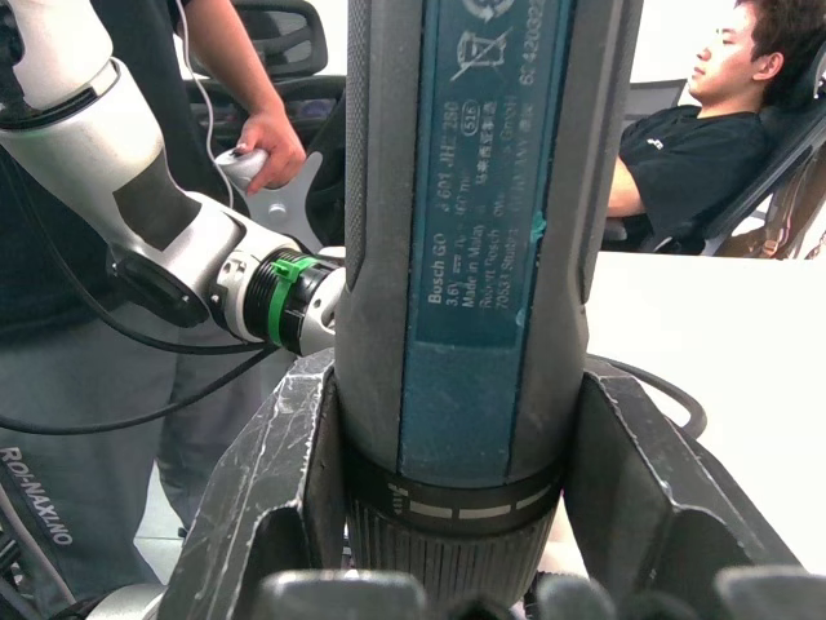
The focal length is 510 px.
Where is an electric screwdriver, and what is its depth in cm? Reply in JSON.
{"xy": [485, 102], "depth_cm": 5.6}
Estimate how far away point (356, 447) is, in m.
0.07
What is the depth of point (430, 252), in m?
0.06
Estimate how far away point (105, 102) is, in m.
0.23
